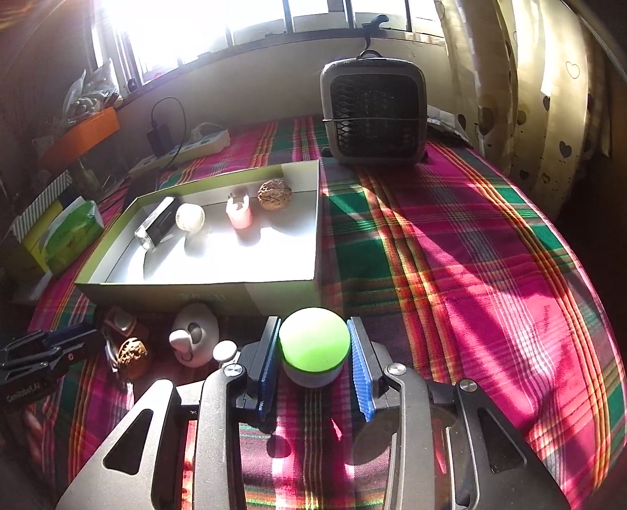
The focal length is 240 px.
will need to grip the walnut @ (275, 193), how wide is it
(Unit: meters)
0.032 m
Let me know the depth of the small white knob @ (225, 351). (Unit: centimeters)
10.7 cm
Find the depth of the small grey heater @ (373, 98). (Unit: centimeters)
20.5 cm
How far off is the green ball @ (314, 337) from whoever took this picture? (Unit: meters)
0.107 m
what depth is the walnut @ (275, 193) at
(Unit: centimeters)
21.2 cm
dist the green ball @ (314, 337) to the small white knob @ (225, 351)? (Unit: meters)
0.044 m
